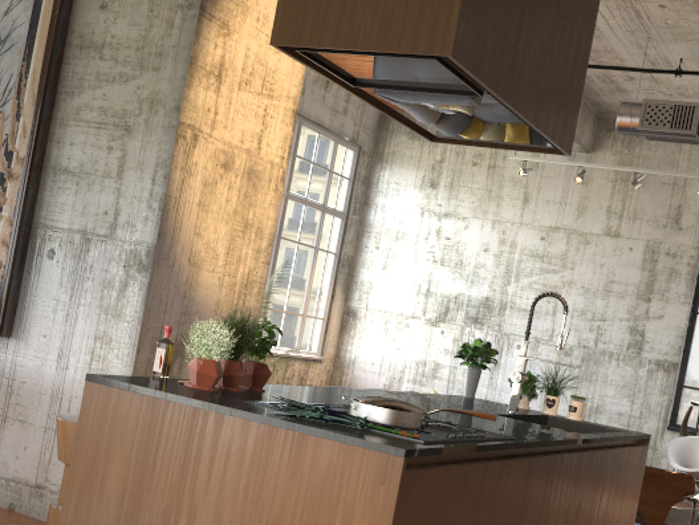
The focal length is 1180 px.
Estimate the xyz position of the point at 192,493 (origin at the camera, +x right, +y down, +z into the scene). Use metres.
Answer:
(-0.53, 0.79, 3.93)

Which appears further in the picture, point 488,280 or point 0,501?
point 488,280

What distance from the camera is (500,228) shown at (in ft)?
59.2

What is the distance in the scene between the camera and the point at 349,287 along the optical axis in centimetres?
1892

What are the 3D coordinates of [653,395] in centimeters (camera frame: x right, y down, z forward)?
(424, 188, 1687)

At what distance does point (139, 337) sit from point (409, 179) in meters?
11.9

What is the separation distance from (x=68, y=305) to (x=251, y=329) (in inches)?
121

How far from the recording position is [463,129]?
518 centimetres

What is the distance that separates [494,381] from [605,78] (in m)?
4.84

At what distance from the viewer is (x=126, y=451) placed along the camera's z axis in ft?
13.3

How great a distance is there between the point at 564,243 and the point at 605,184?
3.33ft

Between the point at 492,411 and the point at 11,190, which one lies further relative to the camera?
the point at 11,190

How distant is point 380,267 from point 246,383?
45.6 ft

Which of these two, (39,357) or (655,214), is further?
(655,214)

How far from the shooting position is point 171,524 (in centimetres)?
395

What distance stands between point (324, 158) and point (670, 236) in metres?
5.06

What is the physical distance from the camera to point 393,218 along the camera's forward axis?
61.5 feet

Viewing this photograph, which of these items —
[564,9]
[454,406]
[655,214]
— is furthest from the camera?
[655,214]

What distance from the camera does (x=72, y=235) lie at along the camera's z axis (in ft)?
24.6

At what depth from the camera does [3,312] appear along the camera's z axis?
7494mm

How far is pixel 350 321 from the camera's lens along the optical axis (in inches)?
742

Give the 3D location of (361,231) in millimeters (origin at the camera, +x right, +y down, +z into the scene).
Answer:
(181, -494, 18946)

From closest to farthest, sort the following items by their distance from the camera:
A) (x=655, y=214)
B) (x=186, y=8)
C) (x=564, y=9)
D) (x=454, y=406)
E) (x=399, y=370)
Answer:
1. (x=564, y=9)
2. (x=454, y=406)
3. (x=186, y=8)
4. (x=655, y=214)
5. (x=399, y=370)
